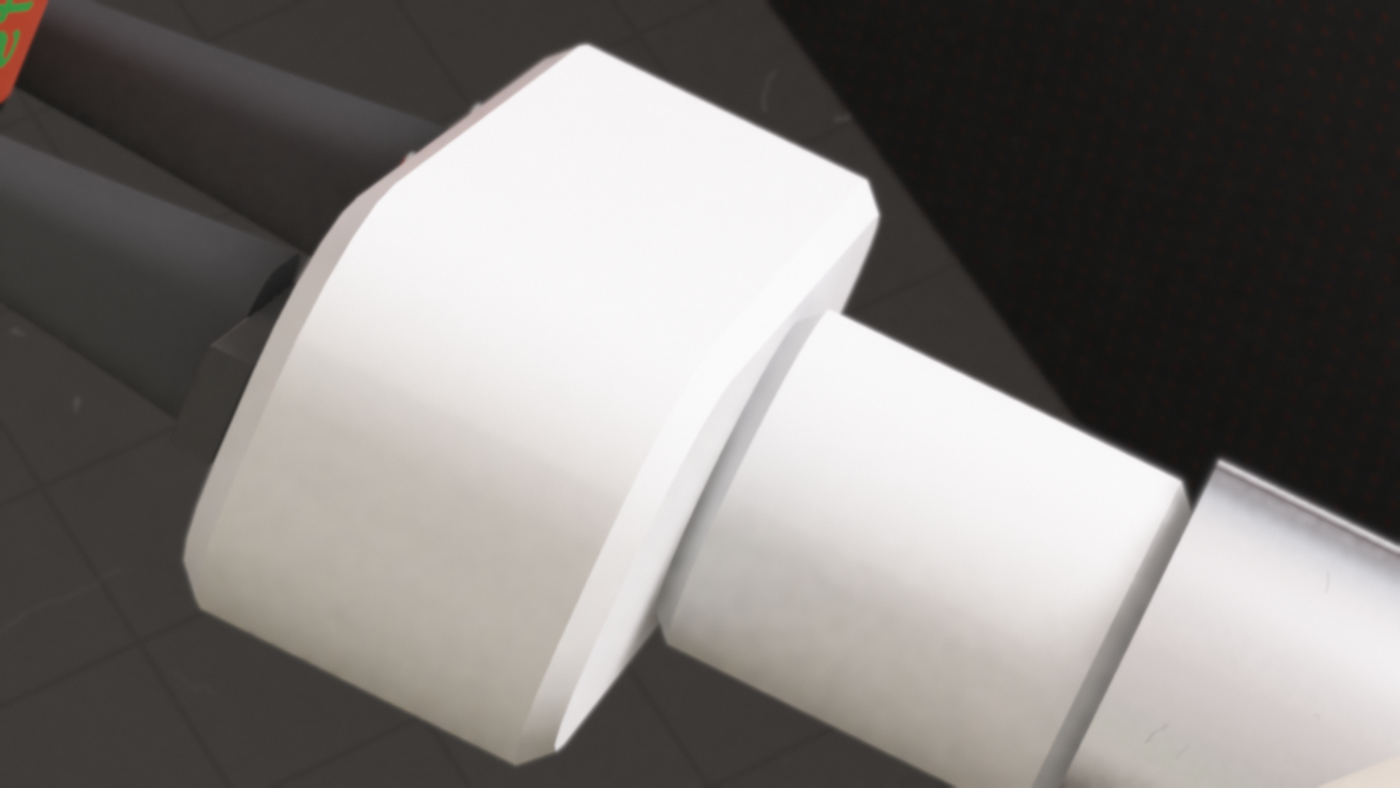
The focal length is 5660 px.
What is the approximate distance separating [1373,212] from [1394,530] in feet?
0.342

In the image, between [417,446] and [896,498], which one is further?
[896,498]

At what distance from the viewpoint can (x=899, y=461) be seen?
67.7cm

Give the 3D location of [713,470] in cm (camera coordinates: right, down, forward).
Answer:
(0.2, 0.9, 67.9)

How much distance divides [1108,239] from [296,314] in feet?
3.168

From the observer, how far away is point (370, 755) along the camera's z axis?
107.8 centimetres

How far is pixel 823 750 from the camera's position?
1088 mm

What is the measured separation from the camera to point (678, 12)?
1182 millimetres

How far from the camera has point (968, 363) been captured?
1.140 metres

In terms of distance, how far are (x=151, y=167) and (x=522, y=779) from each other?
159 millimetres

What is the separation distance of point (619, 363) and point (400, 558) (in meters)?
0.033

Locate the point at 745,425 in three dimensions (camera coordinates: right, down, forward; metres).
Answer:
(0.005, 0.004, 0.679)

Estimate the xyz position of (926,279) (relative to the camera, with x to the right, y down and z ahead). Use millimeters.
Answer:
(46, -23, 1150)

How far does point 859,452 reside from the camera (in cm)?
67.7

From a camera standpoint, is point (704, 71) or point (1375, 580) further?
point (704, 71)

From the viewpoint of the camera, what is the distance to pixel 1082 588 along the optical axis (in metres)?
0.673

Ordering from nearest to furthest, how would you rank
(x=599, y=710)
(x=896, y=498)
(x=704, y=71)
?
(x=896, y=498), (x=599, y=710), (x=704, y=71)

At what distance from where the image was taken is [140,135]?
0.737m

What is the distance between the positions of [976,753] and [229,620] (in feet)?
0.305

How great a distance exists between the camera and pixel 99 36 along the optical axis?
73.5 cm

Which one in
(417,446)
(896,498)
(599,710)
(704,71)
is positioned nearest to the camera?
(417,446)

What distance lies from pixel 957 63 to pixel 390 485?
3.297 ft
